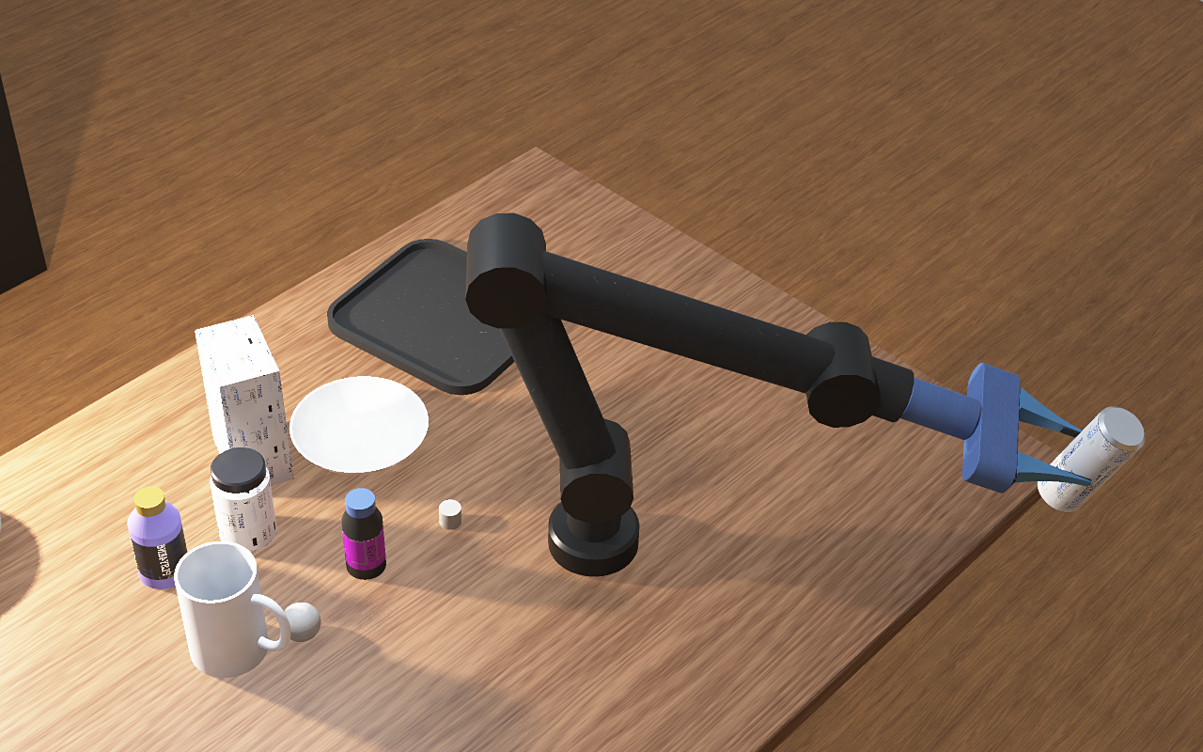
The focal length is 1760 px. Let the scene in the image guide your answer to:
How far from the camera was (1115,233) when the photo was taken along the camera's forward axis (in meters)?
3.450

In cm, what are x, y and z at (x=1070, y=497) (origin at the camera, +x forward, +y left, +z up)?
(183.6, -48.9, -12.7)

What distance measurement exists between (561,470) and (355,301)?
1.604 feet

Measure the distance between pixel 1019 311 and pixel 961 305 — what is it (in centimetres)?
10.6

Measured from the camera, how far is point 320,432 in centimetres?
199.1

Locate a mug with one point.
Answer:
[231,620]

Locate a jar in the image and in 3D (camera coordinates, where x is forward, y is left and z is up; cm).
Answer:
(242, 498), at (180.4, 36.7, -12.6)

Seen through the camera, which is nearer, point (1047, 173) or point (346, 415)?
point (346, 415)

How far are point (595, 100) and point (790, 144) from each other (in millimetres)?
430

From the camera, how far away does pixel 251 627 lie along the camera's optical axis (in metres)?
1.716

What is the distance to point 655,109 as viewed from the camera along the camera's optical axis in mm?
3723

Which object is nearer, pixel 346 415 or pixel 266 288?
pixel 346 415

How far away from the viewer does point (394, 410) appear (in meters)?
2.014

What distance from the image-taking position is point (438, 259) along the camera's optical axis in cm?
222.9

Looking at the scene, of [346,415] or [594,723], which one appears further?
[346,415]

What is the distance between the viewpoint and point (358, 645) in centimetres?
177.8

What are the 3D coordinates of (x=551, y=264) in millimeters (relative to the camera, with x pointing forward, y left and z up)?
(1619, 46, 102)

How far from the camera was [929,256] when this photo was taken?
338.2 cm

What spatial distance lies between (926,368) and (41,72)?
1984 mm
